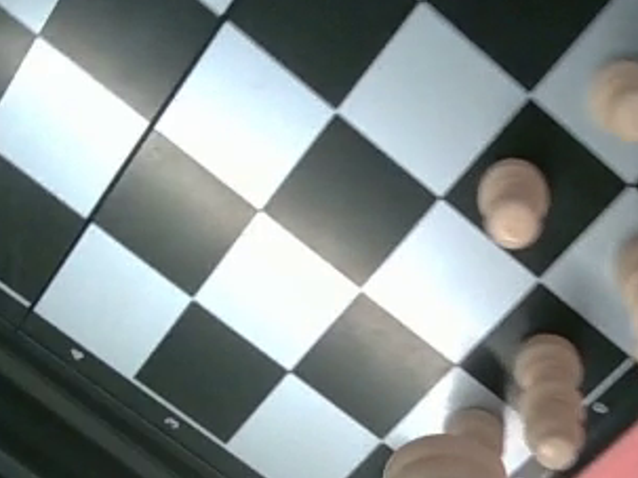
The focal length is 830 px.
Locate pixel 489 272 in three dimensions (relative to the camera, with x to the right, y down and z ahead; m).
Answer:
(0.042, 0.008, 0.200)

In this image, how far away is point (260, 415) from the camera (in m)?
0.228

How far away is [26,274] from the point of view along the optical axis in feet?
0.753

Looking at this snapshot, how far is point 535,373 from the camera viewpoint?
0.192m

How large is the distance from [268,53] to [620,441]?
0.138 meters

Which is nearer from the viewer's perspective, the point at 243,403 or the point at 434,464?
the point at 434,464

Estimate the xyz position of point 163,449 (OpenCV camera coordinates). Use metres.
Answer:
(-0.049, 0.067, 0.266)

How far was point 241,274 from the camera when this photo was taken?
8.47 inches

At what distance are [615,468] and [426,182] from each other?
10.2 cm

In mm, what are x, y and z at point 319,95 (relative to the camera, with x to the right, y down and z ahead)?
(1, -33, 196)

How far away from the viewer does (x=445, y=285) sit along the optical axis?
0.203 metres

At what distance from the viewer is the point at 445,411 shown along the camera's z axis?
0.706ft

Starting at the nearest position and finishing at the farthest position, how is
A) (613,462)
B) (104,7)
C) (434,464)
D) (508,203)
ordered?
(434,464) → (508,203) → (104,7) → (613,462)

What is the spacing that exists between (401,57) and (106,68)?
0.070 m

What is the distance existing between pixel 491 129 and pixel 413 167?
0.80 inches

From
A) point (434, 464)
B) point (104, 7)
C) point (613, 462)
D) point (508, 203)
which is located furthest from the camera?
point (613, 462)

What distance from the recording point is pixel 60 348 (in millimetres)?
235

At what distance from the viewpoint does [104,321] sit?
0.229m

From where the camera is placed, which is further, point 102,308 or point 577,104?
point 102,308

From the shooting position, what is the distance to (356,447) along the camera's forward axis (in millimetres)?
225

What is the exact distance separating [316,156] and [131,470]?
133mm

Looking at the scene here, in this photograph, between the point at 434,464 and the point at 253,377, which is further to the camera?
the point at 253,377

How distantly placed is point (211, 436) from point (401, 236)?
3.23 inches
